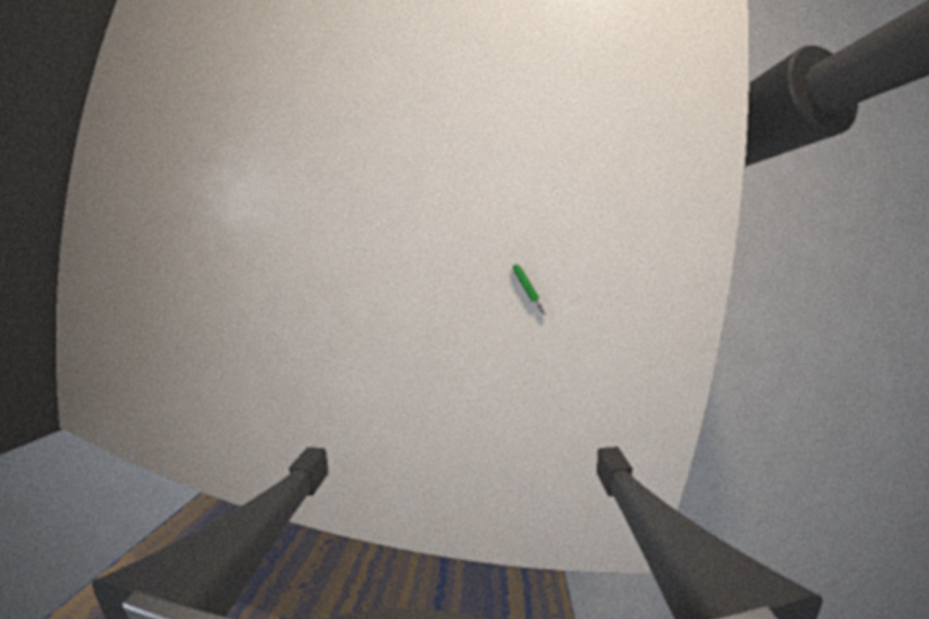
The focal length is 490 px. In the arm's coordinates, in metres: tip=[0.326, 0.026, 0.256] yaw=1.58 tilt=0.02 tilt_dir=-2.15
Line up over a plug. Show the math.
Plug: pixel (527, 286)
Where the gripper would land: (478, 350)
Error right in the image ≈ 0.038 m
Error up in the image ≈ 0.051 m
Image right, in the arm's axes = (cos(yaw), sin(yaw)) = (cos(1.58), sin(1.58)) = (-0.009, 1.000)
Image up, in the arm's axes = (-sin(yaw), cos(yaw)) = (-1.000, -0.009)
Move = error right · image right + error up · image up = 0.038 · (-0.009, 1.000) + 0.051 · (-1.000, -0.009) = (-0.051, 0.038) m
Target = tip + move = (0.326, 0.026) + (-0.051, 0.038) = (0.275, 0.064) m
Distance to move = √((-0.051)² + 0.038²) = 0.064 m
Already lined up (within 0.02 m)? 0.064 ≥ 0.02, so no
